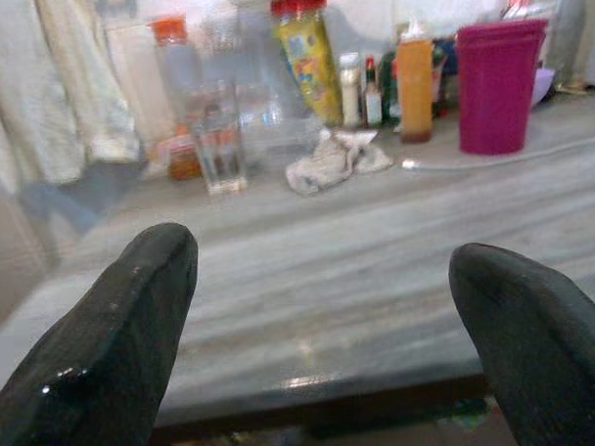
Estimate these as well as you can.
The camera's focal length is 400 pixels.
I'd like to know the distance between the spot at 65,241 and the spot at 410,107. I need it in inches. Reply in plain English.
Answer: About 34.1 inches, straight-line.
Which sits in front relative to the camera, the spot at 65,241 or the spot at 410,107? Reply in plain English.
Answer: The spot at 410,107 sits closer.
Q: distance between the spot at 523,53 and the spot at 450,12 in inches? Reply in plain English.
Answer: I'd say 16.5 inches.
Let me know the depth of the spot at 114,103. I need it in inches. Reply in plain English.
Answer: 31.6 inches from the camera.
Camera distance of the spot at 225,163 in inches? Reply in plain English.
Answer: 22.3 inches, roughly.
